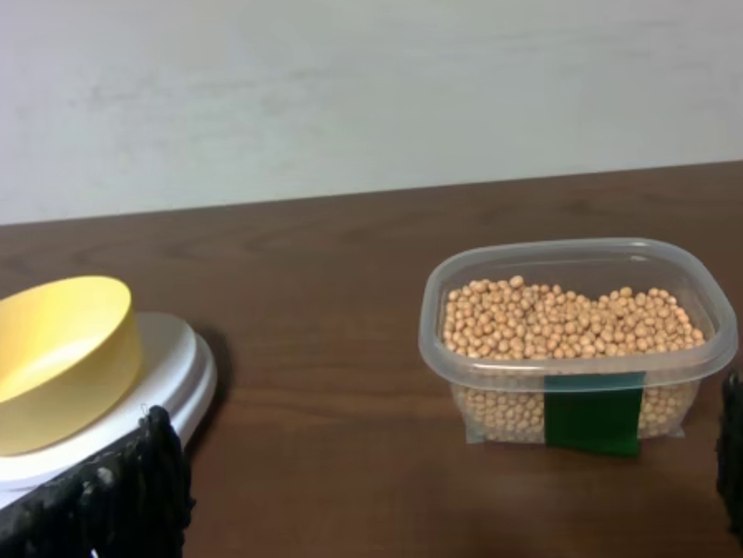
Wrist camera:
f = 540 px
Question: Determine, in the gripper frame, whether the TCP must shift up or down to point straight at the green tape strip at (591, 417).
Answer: down

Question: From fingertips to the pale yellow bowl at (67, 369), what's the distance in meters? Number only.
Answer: 0.256

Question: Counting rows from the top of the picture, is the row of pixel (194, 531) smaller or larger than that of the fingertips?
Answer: larger

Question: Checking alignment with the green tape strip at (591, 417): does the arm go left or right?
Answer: right

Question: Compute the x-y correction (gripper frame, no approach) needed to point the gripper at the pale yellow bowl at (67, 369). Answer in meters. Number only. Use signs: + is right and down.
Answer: [-0.186, 0.093]

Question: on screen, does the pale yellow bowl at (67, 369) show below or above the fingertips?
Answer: above

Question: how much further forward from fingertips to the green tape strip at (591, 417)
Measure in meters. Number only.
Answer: 0.142

